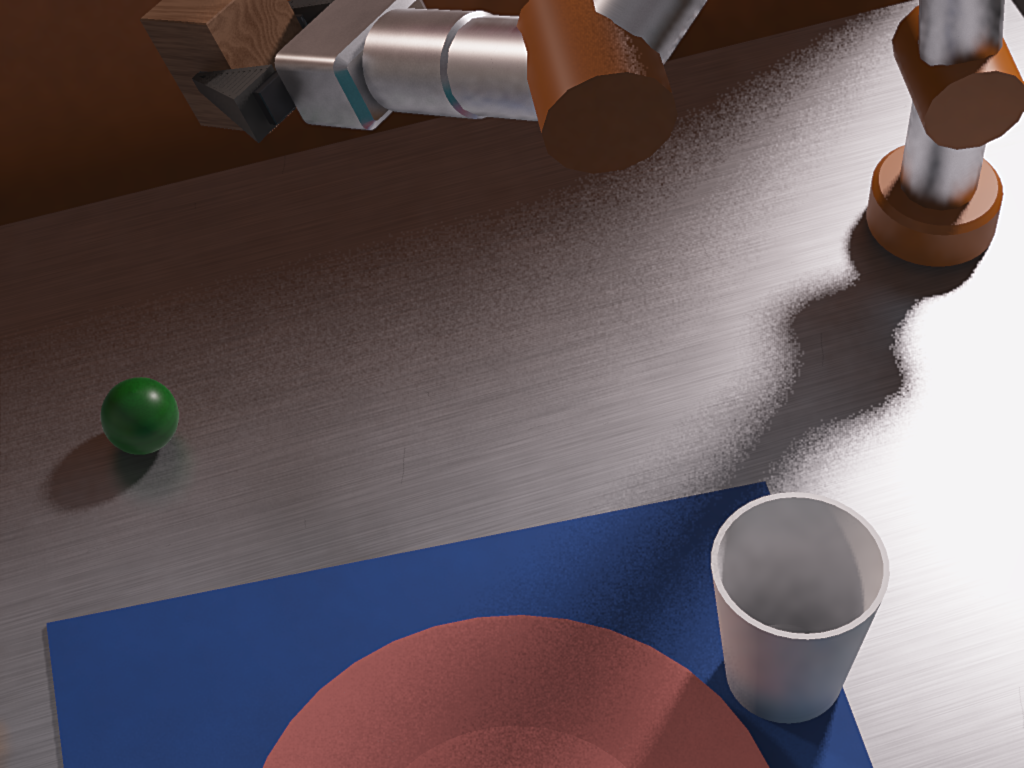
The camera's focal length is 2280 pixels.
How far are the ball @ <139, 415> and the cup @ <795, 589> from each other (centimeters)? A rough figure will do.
37 centimeters.
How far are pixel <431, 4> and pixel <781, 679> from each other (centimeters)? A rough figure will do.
52 centimeters.
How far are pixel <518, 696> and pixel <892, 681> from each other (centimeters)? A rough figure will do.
19 centimeters.
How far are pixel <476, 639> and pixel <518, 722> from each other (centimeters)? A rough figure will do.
5 centimeters.
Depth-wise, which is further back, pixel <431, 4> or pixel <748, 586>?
Pixel <431, 4>.
